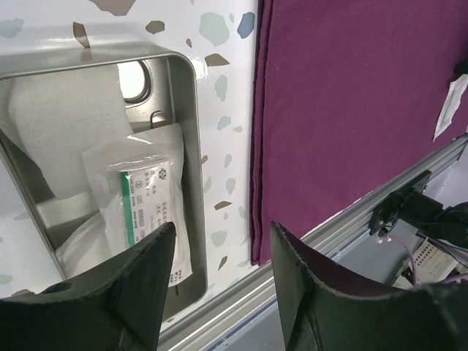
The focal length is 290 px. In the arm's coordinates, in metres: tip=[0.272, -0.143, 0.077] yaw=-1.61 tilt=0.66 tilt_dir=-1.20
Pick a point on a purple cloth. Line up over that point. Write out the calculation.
Purple cloth: pixel (355, 76)
Where the gripper would land: (175, 175)
Offset right in the image ≈ 0.195 m
Offset up in the image ≈ 0.035 m
Image right, in the arm's axes = (cos(yaw), sin(yaw)) = (cos(-1.61), sin(-1.61)) = (-0.039, -0.999)
Image up, in the arm's axes = (-sin(yaw), cos(yaw)) = (0.999, -0.039)
Move = offset right × image right + offset up × image up = 0.195 × (-0.039, -0.999) + 0.035 × (0.999, -0.039) = (0.027, -0.196) m
Target = tip + move = (0.272, -0.143) + (0.027, -0.196) = (0.299, -0.339) m
Distance to move = √(0.027² + (-0.196)²) = 0.198 m
Lined up before moving (within 0.02 m)? 0.198 ≥ 0.02, so no
